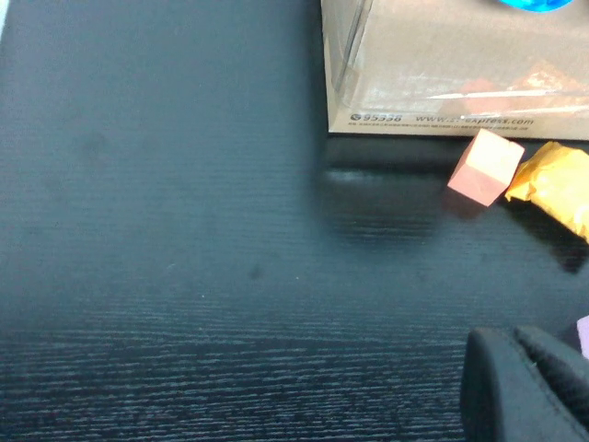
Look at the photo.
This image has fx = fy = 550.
Let me know the depth of the spot at x=16, y=126. Report lengths in mm.

436 mm

What's the range from the camera to the spot at x=295, y=313? Report lengths in mm.

389 mm

Please verify whether the lens is less than 200 mm from the spot at x=556, y=22.

nope

Tell me the distance from the viewpoint to the spot at x=244, y=149. Report lengths in mm.

447 mm

